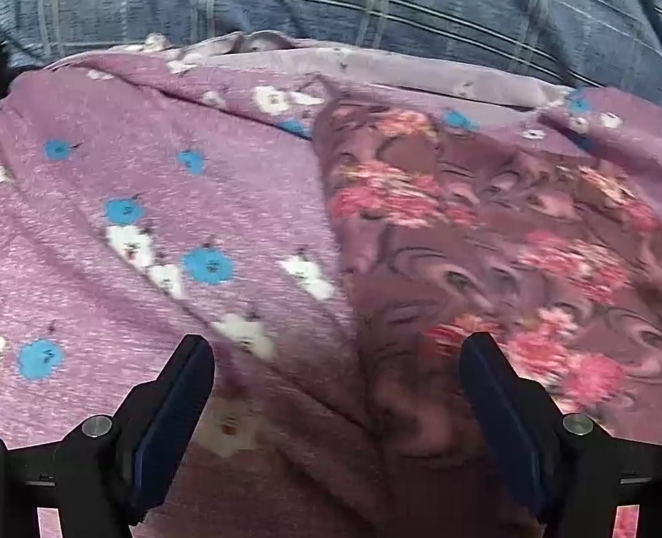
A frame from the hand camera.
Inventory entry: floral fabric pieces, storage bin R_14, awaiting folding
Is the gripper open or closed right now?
It is open.

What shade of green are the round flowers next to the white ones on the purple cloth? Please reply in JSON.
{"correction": "The round flowers are not green", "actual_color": "blue"}

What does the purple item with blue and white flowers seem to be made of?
It seems to be made of soft knitted fabric.

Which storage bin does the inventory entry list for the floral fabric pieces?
Bin R_14

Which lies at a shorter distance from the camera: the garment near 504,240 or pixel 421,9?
Looks like the garment near 504,240.

